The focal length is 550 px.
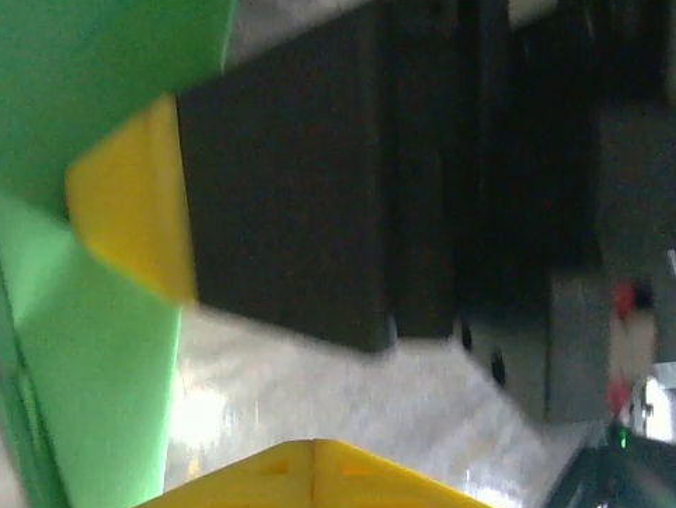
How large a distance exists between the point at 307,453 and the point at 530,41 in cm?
7.4

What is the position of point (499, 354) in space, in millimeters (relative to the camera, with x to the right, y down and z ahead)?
(26, 16, 92)

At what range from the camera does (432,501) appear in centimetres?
7.0

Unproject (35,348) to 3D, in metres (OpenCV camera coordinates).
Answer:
(-0.062, 0.019, 0.108)

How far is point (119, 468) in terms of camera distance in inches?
4.89

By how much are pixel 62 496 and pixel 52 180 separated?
0.068 meters

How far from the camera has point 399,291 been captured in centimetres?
9.7

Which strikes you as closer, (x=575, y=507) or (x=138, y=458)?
(x=138, y=458)

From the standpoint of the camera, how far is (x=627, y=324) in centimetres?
7.8

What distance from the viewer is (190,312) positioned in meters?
0.137

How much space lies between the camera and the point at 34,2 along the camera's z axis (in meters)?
0.105

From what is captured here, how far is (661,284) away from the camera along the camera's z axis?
0.078 m

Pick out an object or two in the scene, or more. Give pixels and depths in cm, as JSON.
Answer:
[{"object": "paper", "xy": [56, 55], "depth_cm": 10.9}]

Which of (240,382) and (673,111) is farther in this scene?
(240,382)

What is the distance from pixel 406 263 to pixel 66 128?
2.97 inches

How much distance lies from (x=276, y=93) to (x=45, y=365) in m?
0.075

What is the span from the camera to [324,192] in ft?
0.287

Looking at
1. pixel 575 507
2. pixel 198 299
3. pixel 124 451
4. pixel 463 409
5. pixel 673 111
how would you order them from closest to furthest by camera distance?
pixel 673 111
pixel 198 299
pixel 124 451
pixel 463 409
pixel 575 507
